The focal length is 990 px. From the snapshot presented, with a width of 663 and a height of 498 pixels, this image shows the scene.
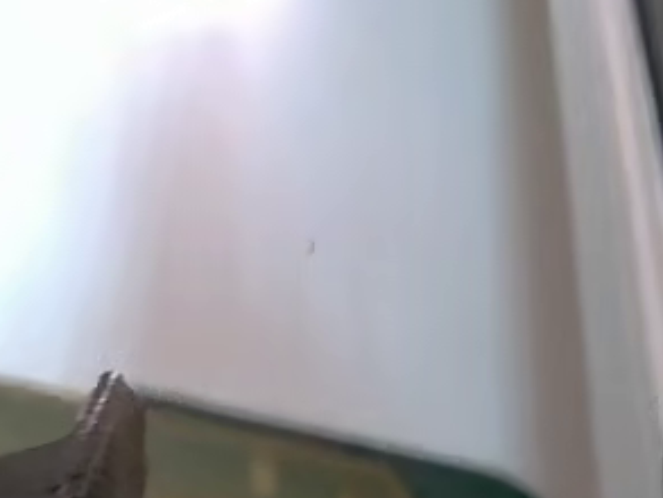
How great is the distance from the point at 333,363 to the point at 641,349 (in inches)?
9.53

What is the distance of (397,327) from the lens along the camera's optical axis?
519 millimetres

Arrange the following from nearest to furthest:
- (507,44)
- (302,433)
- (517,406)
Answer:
(302,433) → (517,406) → (507,44)

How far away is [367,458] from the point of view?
425 mm

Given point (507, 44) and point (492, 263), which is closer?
point (492, 263)

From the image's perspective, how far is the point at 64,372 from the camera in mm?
430

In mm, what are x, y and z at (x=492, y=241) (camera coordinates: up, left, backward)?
(4, -94, -585)

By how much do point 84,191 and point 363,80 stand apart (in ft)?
0.684

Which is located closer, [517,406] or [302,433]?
[302,433]

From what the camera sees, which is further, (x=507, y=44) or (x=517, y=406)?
(x=507, y=44)

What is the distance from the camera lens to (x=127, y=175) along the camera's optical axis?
1.708 feet

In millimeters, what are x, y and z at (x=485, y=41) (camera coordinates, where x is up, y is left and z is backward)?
(141, -107, -702)

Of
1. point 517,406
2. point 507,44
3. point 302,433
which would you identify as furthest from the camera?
point 507,44

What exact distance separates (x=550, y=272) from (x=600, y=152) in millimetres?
278

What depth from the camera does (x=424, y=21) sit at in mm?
694

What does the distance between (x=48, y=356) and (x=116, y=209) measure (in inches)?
3.84

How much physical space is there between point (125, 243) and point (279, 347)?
92 mm

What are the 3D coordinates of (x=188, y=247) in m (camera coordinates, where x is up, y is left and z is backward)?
(0.000, 0.072, -0.504)

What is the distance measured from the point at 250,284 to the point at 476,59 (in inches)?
10.73

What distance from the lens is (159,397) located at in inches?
16.17

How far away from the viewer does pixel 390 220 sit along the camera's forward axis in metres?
0.567

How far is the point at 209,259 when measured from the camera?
0.505 meters

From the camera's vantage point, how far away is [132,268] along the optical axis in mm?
483
